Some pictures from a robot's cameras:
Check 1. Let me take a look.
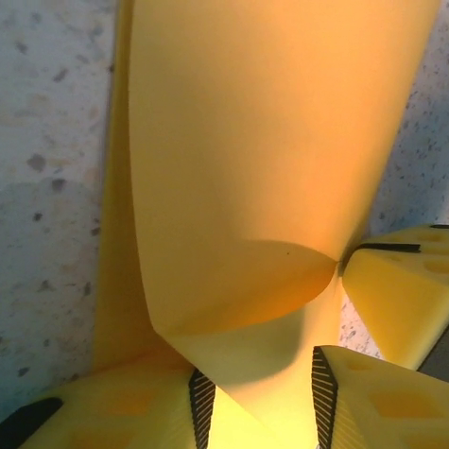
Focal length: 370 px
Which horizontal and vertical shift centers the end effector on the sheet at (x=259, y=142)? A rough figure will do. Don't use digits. Left by zero centimetres, up by five centimetres.
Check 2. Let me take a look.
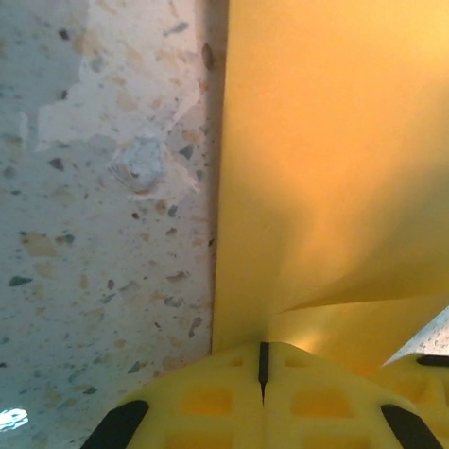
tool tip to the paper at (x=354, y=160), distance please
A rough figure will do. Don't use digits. Five centimetres.
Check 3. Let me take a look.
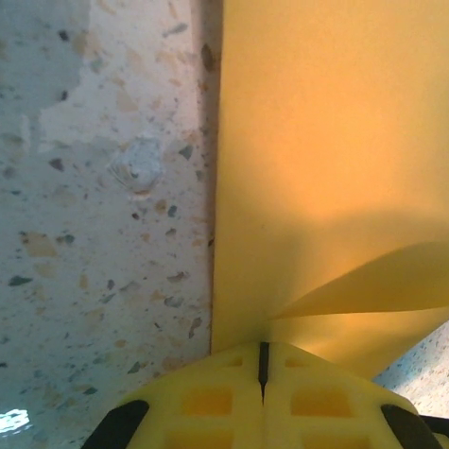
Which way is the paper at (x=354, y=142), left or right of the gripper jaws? Right.
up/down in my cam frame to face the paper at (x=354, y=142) Up.
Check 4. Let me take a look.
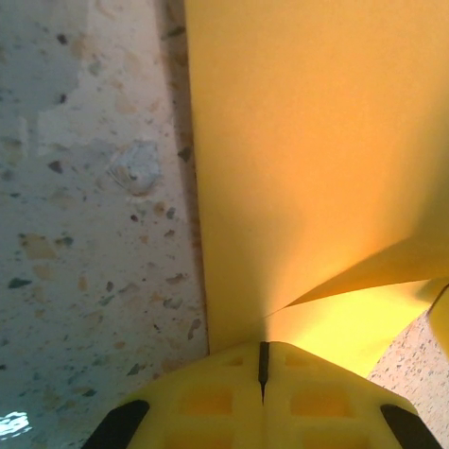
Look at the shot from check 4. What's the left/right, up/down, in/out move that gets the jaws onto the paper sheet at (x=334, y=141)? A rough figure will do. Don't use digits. Right by one centimetre, up by five centimetres, forward by one centimetre.
